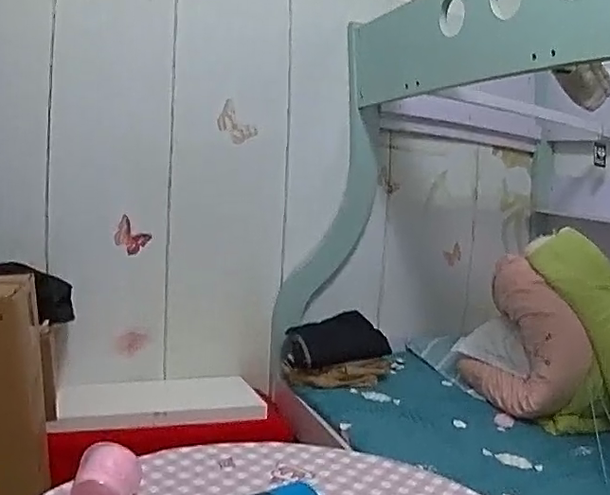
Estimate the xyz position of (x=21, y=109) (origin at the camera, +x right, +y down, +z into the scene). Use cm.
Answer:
(-86.0, -47.1, 165.2)

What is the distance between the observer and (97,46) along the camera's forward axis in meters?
1.73

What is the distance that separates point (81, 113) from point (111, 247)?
451mm

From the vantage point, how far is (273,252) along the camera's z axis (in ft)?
6.58

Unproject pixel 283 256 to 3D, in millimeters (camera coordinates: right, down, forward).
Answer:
(-74, 29, 2023)

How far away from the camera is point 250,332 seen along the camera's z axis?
200.6 centimetres

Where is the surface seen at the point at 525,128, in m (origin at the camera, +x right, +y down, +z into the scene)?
(0.935, -0.524, 2.300)

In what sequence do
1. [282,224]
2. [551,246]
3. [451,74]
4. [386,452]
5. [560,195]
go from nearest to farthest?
[386,452] → [451,74] → [551,246] → [282,224] → [560,195]

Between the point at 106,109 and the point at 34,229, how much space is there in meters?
0.45

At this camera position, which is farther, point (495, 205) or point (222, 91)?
point (495, 205)

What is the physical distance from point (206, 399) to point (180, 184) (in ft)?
2.30

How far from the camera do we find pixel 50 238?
1.72 metres

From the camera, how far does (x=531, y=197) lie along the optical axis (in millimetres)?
2385

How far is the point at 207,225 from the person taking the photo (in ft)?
6.28

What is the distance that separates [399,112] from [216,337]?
1.05m

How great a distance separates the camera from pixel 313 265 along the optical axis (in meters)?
2.04

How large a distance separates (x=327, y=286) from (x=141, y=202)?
2.327ft

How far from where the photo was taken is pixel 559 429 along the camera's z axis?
153.6 centimetres

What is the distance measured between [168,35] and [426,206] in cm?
110.9

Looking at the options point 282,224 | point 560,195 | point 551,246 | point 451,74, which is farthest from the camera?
point 560,195

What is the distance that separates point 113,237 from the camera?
1800 millimetres

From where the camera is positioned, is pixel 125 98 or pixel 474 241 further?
pixel 474 241

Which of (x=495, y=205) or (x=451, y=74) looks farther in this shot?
(x=495, y=205)
